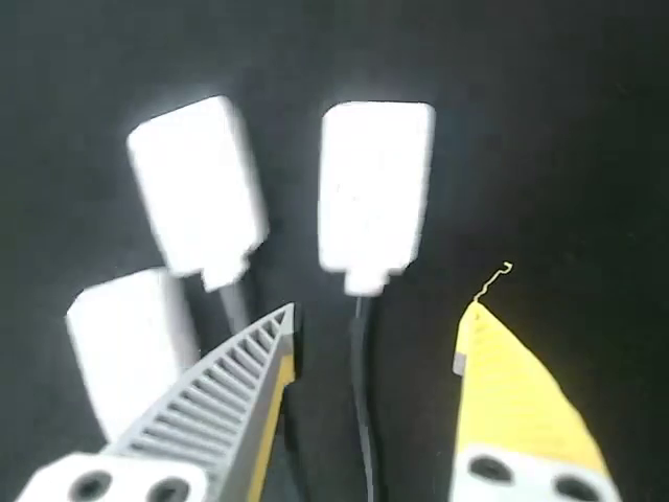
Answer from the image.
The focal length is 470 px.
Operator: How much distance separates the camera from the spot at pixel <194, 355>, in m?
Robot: 0.164 m.
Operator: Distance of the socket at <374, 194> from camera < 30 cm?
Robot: Yes.
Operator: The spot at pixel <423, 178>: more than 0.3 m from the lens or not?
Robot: No.
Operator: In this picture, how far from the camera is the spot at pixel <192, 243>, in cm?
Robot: 15.4 cm.
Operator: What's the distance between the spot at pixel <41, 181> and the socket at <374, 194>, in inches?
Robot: 5.0 in.
